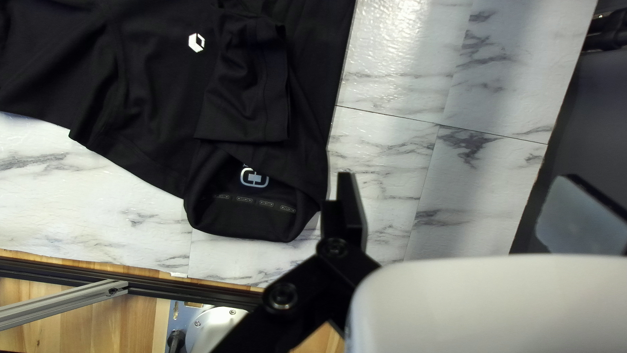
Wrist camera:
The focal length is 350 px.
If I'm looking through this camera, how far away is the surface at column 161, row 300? From the lens, the surface at column 161, row 300 is about 20.1 in away.
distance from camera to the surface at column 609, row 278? The surface at column 609, row 278 appears at a camera distance of 2.9 in.
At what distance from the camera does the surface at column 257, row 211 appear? The z-distance from the camera to the surface at column 257, row 211 is 18.5 in.
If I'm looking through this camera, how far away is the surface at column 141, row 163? The camera is separated from the surface at column 141, row 163 by 17.7 in.
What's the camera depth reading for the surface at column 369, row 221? From the viewpoint of this photo, the surface at column 369, row 221 is 19.7 in away.
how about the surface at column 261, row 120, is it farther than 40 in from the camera No.
